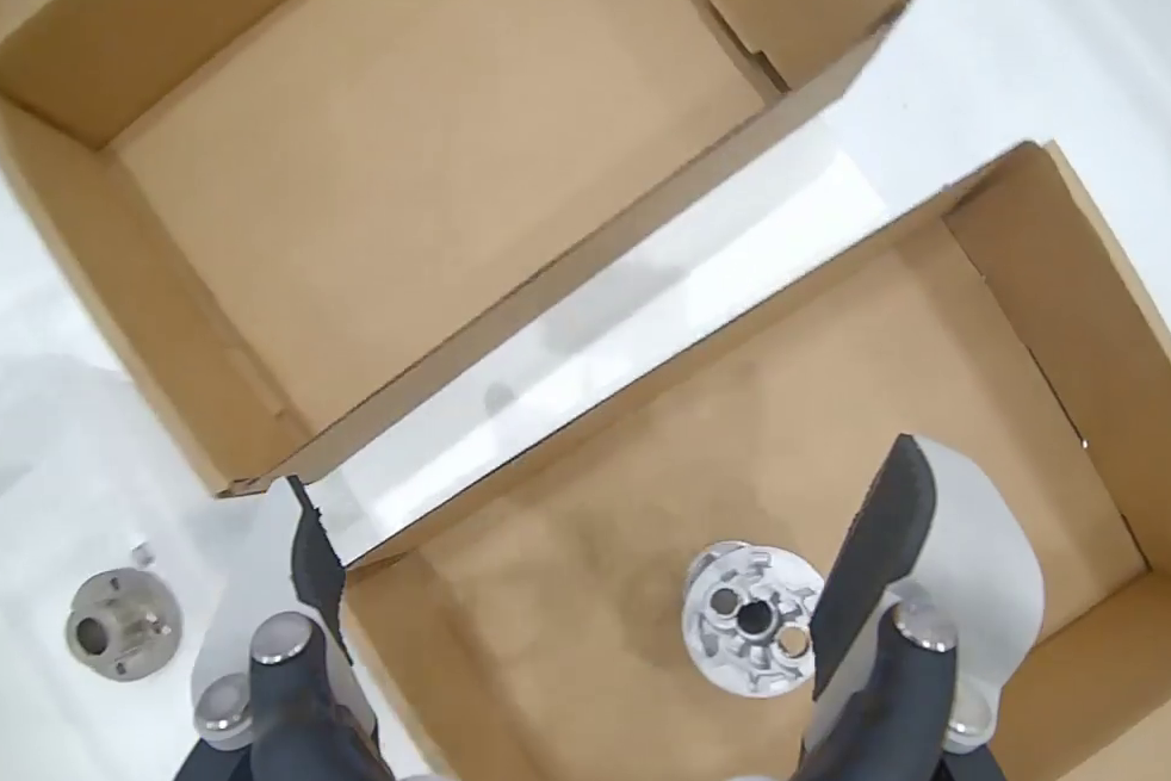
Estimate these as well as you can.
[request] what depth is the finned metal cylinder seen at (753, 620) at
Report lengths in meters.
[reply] 0.232
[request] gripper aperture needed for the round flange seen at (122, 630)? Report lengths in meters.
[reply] 0.052
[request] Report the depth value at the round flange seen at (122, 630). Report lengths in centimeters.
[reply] 26.2
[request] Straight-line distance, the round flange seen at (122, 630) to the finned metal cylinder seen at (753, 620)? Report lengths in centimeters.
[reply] 29.2
